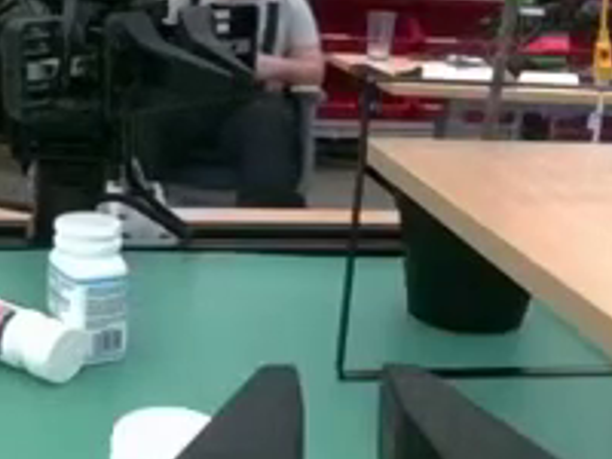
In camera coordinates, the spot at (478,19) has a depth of 411.5 cm.
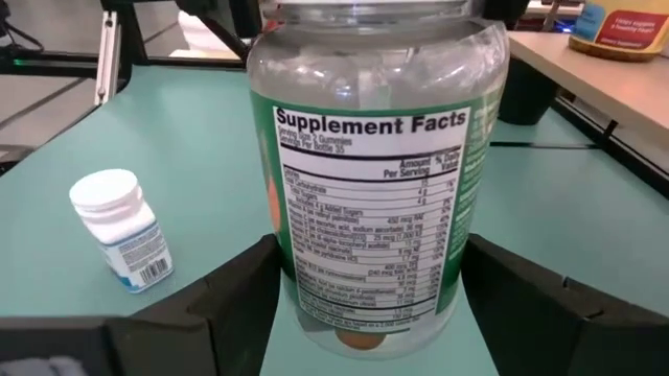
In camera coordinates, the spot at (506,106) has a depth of 50.7 cm.
